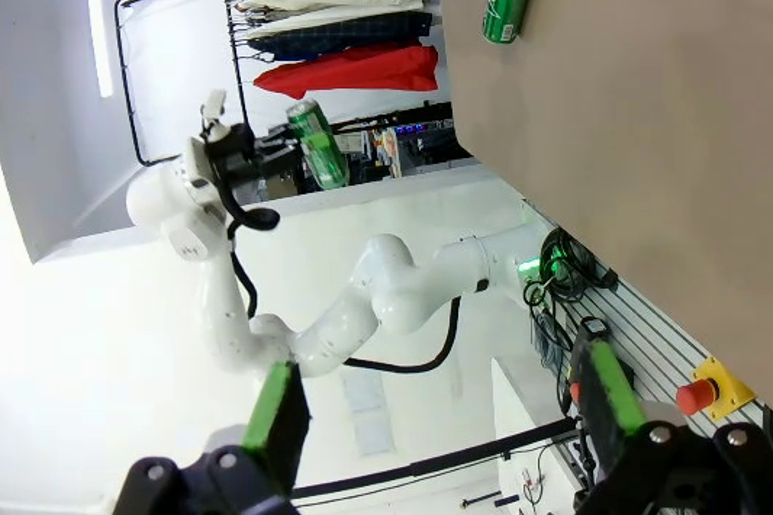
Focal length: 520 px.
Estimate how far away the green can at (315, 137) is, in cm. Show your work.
Physical span ≈ 13.6 cm
Endpoints: (299, 102), (338, 186)
Span in the image = √((338 − 299)² + (186 − 102)²) = 93 px
Distance from the camera = focal length × physical span / span in the image = 520 × 13.6 / 93 = 76.0 cm
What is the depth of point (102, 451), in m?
2.02
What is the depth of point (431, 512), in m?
2.47
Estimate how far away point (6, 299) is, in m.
1.74
